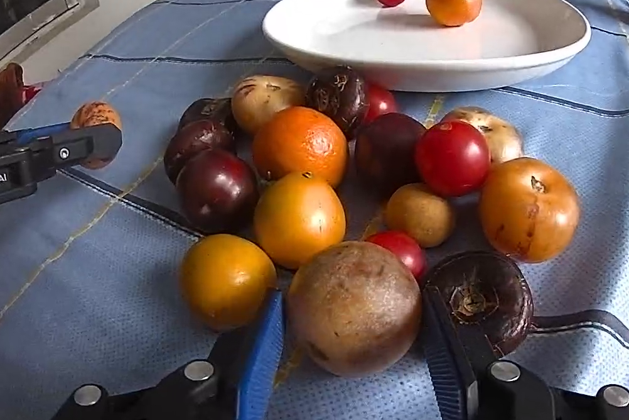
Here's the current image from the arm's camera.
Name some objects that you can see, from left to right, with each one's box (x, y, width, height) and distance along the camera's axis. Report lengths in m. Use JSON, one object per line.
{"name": "orange fruit", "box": [178, 234, 98, 97], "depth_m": 0.129}
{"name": "orange fruit", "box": [252, 106, 96, 81], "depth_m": 0.168}
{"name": "orange fruit", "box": [253, 172, 93, 97], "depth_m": 0.146}
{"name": "red tomato", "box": [362, 82, 35, 43], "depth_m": 0.205}
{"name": "red tomato", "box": [366, 231, 61, 49], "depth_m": 0.141}
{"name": "red tomato", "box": [415, 120, 75, 77], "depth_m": 0.145}

